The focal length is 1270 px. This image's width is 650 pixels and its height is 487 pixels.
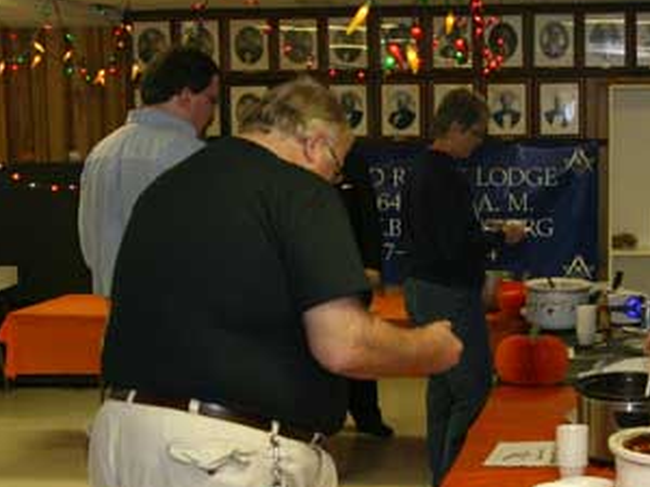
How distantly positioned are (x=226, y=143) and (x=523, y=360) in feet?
6.01

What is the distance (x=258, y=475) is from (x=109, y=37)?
7435 millimetres

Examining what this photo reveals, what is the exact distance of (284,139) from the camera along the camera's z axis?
2.76 meters

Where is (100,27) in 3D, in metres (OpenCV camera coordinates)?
(-1.58, -1.54, 9.53)

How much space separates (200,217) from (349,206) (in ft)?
13.3

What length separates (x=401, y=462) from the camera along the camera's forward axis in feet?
21.6

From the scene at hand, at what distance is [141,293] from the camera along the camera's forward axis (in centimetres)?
262

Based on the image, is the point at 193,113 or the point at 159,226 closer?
the point at 159,226

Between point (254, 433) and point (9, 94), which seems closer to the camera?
point (254, 433)

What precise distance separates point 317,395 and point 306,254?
0.31 meters

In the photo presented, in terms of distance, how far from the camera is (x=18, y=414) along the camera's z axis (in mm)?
8187

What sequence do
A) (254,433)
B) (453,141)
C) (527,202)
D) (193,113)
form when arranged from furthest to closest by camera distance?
(527,202) > (453,141) > (193,113) > (254,433)

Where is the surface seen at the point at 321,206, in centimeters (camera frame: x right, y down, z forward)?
(0, -7, 261)

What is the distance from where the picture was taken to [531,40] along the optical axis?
874 centimetres

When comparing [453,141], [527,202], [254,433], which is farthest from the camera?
[527,202]

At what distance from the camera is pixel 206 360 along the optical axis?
2.56 m

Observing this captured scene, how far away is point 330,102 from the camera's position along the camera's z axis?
9.25 ft

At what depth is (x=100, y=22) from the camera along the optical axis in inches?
363

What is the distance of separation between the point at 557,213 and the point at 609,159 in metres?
0.53

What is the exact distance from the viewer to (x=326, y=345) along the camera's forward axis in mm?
2571

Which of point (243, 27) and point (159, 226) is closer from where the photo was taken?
point (159, 226)

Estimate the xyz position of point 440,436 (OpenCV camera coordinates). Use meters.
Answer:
(0.50, 0.83, 5.46)

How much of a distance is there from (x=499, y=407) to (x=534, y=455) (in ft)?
2.27
